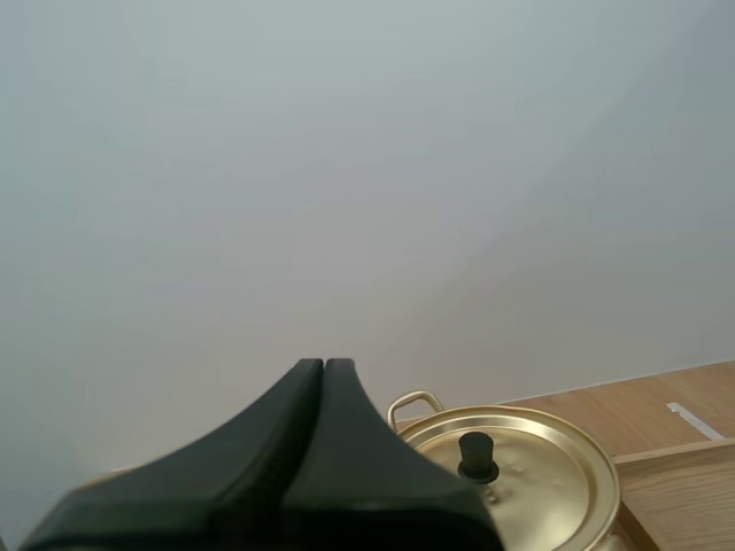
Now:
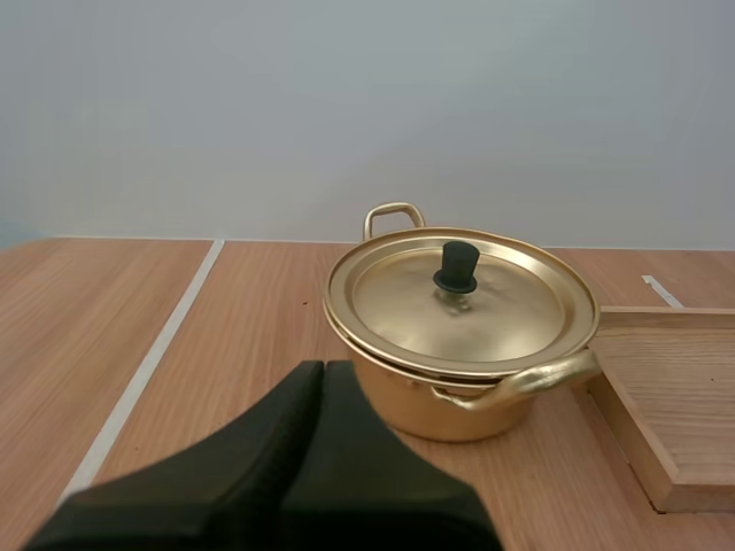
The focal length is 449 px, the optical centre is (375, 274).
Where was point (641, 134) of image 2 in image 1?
[618, 276]
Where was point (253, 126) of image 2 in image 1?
[277, 341]
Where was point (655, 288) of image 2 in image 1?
[683, 417]
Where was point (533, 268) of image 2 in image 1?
[550, 436]
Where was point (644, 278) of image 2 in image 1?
[670, 406]
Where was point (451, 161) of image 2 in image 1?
[456, 334]
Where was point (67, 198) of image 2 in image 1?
[121, 433]
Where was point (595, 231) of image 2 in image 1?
[608, 366]
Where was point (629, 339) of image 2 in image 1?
[671, 485]
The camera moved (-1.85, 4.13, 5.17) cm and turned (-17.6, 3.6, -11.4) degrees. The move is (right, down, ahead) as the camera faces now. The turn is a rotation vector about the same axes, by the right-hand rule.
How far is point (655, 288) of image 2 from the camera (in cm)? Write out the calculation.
Same point in image 1: (683, 417)
Lens distortion: small
Corrected for the turn = (683, 417) rotated by (17.6, -3.6, 11.4) degrees = (608, 322)
Parallax in x = 608 - 655 = -47 px
Pixels from centre = 608 - 375 = 233 px
Depth = (focal length * move right - pixels from centre * move ahead) / parallax = (449 * (-1.85) - 233 * 5.17) / (-47) = (-830.65 - 1204.61) / (-47) = -2035.26 / (-47) = 43.3 cm
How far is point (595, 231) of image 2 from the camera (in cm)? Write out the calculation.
Same point in image 1: (608, 366)
Lens distortion: small
Corrected for the turn = (608, 366) rotated by (17.6, -3.6, 11.4) degrees = (559, 266)
Parallax in x = 559 - 595 = -36 px
Pixels from centre = 559 - 375 = 184 px
Depth = (focal length * move right - pixels from centre * move ahead) / parallax = (449 * (-1.85) - 184 * 5.17) / (-36) = (-830.65 - 951.28) / (-36) = -1781.93 / (-36) = 49.5 cm
